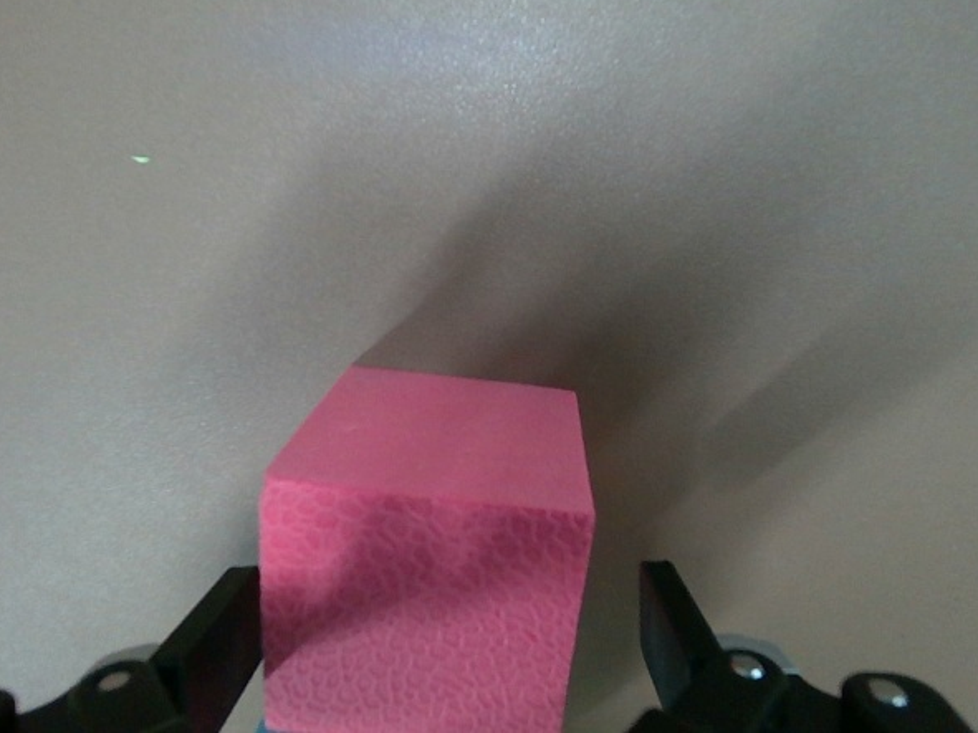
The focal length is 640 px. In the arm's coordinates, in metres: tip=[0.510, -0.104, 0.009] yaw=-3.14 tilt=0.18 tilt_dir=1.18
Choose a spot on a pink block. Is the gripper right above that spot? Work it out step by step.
Pink block: pixel (427, 510)
Spot straight below the gripper: (453, 571)
Offset right in the image ≈ 0.001 m
Offset up in the image ≈ 0.043 m
Image right, in the arm's axes = (cos(yaw), sin(yaw)) = (cos(-3.14), sin(-3.14)) = (-1.000, -0.002)
Image up, in the arm's axes = (-sin(yaw), cos(yaw)) = (0.002, -1.000)
Move = offset right * image right + offset up * image up = 0.001 * (-1.000, -0.002) + 0.043 * (0.002, -1.000) = (-0.001, -0.043) m
Target = tip + move = (0.510, -0.104) + (-0.001, -0.043) = (0.509, -0.147) m
Distance to move = sqrt((-0.001)^2 + (-0.043)^2) = 0.043 m
Lined up (within 0.02 m)? 0.043 >= 0.02, so no
